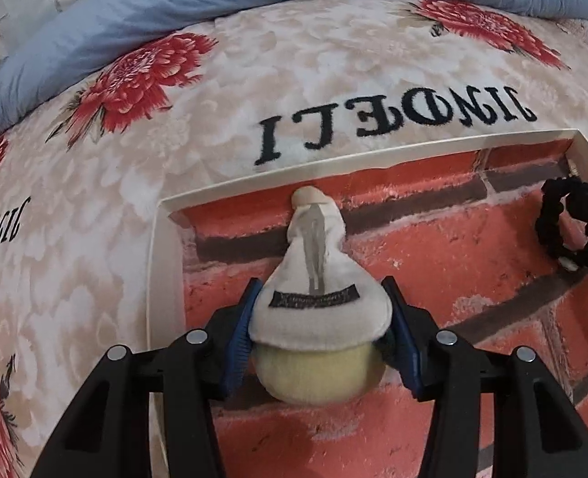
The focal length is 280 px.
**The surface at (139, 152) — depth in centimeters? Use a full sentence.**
From the lens, the surface at (139, 152) is about 21.9 centimeters away.

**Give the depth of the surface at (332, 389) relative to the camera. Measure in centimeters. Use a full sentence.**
From the lens, the surface at (332, 389) is about 8.3 centimeters away.

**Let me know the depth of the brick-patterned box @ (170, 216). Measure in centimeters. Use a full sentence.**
The camera's distance to the brick-patterned box @ (170, 216) comes out to 15.2 centimeters.

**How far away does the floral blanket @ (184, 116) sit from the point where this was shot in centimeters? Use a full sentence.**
The camera is separated from the floral blanket @ (184, 116) by 23.4 centimeters.

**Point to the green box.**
I don't see any green box in this image.

